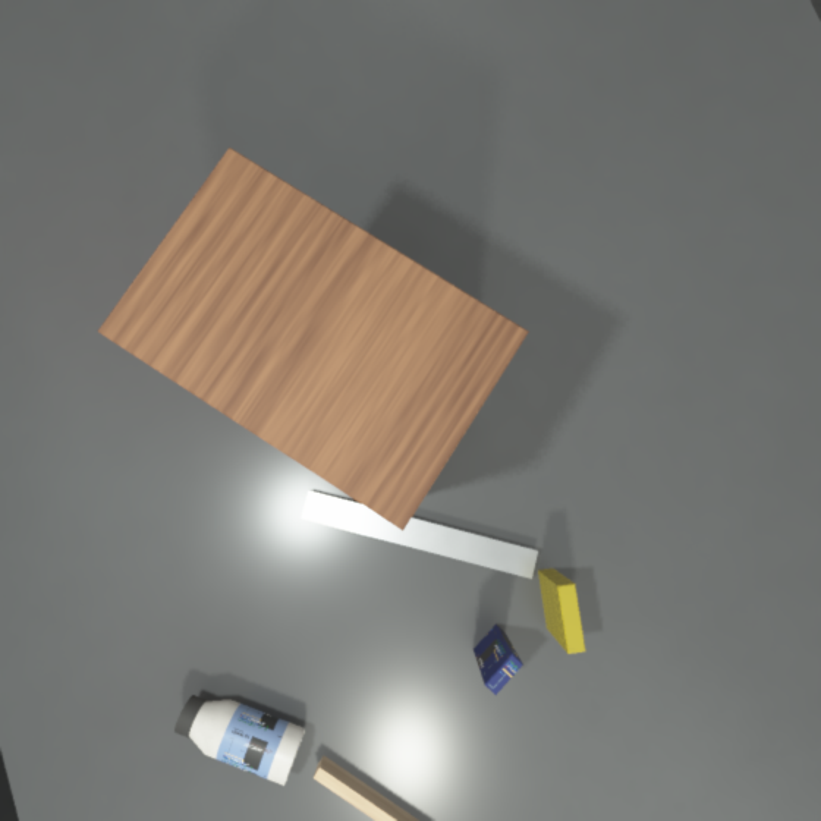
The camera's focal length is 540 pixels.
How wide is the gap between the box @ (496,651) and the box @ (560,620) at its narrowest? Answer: 38 millimetres.
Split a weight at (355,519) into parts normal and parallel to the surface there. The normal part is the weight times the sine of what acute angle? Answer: 90°.
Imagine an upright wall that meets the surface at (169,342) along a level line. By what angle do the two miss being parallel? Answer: 90°.
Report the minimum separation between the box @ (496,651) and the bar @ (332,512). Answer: 48 millimetres.
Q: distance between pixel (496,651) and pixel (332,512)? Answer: 183 millimetres.
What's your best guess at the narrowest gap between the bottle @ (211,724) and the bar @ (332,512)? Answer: 167 millimetres.
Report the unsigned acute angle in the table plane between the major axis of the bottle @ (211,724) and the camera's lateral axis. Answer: 20°.
